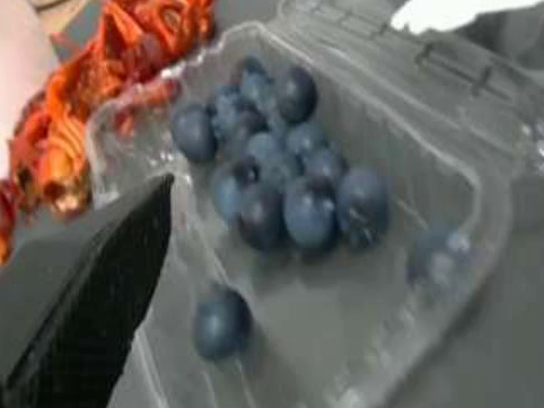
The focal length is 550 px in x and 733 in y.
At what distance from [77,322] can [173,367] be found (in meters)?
0.138

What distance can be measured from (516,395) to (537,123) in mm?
84

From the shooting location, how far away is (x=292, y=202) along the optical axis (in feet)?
0.662

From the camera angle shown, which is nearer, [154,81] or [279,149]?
[279,149]

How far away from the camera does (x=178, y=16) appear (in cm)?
40.1

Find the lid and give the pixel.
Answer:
(532, 21)

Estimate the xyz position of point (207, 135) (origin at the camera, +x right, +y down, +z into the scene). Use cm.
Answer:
(-2.9, -2.4, 26.7)

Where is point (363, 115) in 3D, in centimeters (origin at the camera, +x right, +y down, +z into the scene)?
(3.7, -2.6, 21.5)

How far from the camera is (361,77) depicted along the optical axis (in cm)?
22.6

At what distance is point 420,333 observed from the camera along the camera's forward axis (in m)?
0.169

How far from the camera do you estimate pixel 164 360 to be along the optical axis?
0.746ft

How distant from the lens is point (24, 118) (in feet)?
1.383

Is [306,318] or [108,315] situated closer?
[108,315]

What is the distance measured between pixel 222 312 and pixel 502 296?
0.088 m

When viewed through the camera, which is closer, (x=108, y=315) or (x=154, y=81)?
(x=108, y=315)

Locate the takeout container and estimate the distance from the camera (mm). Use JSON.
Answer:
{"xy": [338, 211], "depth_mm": 198}

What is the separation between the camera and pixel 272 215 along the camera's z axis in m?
0.208

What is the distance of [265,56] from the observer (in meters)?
0.303

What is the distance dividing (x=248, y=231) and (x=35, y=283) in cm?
12.2
